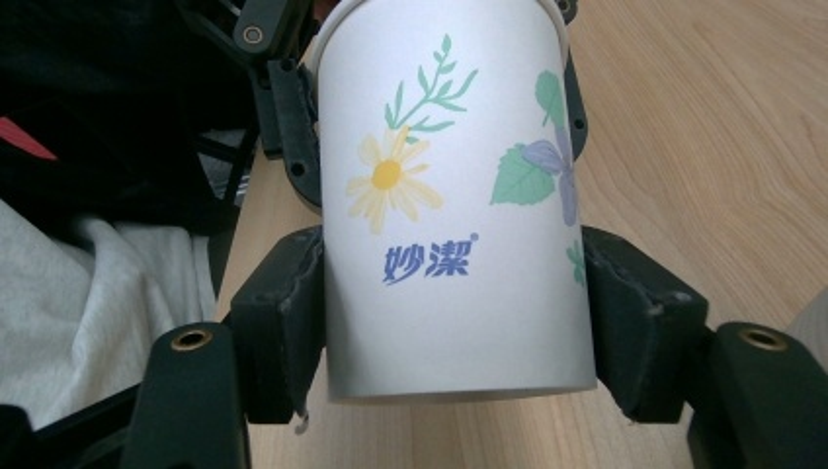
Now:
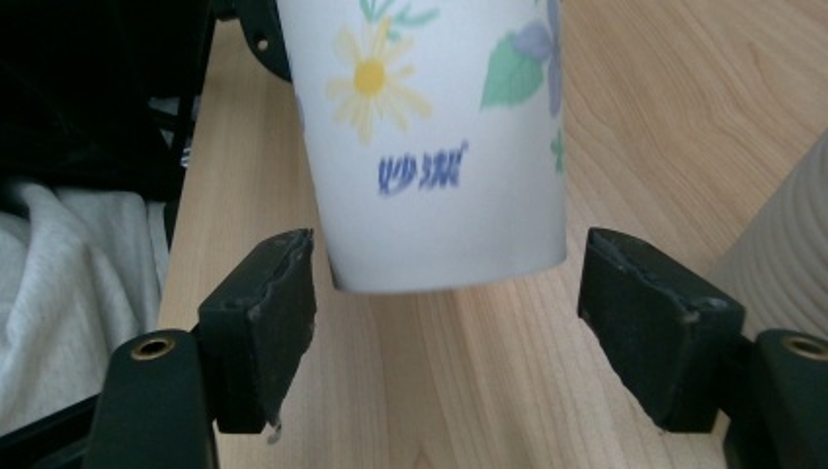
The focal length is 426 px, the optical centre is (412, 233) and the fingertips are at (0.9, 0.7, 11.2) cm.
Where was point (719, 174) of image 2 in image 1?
[767, 253]
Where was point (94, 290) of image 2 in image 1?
[147, 317]
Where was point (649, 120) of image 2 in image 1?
[692, 190]
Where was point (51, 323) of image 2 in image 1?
[113, 344]
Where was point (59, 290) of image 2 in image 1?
[120, 315]
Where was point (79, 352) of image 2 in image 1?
[134, 372]
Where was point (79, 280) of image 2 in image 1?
[136, 307]
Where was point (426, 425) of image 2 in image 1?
out of view
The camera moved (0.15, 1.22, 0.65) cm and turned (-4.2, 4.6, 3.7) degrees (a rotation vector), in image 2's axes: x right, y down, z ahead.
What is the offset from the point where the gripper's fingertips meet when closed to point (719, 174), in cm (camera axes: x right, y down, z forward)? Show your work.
In image 1: (767, 253)
Lens distortion: small
Without the rotation = (767, 253) rotated by (4.2, -4.6, -3.7) degrees = (712, 201)
Disparity in y = 201 - 174 = 27 px
Pixels from centre = 201 - 233 = -32 px
Depth = (focal length * move down - pixels from centre * move ahead) / disparity = (426 * 1.22 - (-32) * 0.65) / 27 = (519.72 - (-20.8)) / 27 = 540.52 / 27 = 20.0 cm
Right of the camera ≈ 14.6 cm
Down from the camera ≈ -2.8 cm
From the fingertips = (right, down, depth) - fingertips = (14.6, -2.8, 20.0) - (0.9, 0.7, 11.2) = (13.7, -3.5, 8.8) cm
If I closed now, would that point be between the fingertips? no
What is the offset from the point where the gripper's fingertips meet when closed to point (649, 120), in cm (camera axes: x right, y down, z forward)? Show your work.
In image 1: (692, 190)
Lens distortion: small
Without the rotation = (692, 190) rotated by (4.2, -4.6, -3.7) degrees = (644, 145)
Disparity in y = 145 - 120 = 25 px
Pixels from centre = 145 - 233 = -88 px
Depth = (focal length * move down - pixels from centre * move ahead) / disparity = (426 * 1.22 - (-88) * 0.65) / 25 = (519.72 - (-57.2)) / 25 = 576.92 / 25 = 23.1 cm
Right of the camera = (x - centre x) * depth / focal length = (649 - 412) * 23.1 / 426 = 12.9 cm
Down from the camera = (y - centre y) * depth / focal length = (120 - 233) * 23.1 / 426 = -6.1 cm
From the fingertips = (right, down, depth) - fingertips = (12.9, -6.1, 23.1) - (0.9, 0.7, 11.2) = (12.0, -6.8, 11.9) cm
If I closed now, would that point be between the fingertips? no
